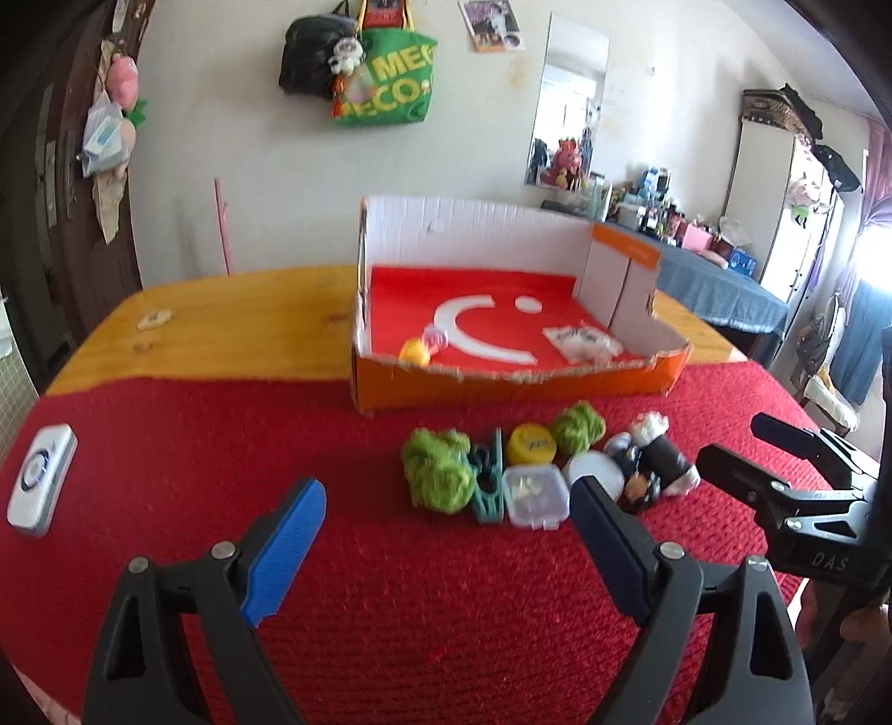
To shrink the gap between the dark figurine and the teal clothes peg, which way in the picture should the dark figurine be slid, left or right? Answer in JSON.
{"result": "left"}
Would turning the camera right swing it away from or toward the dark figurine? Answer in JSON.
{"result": "toward"}
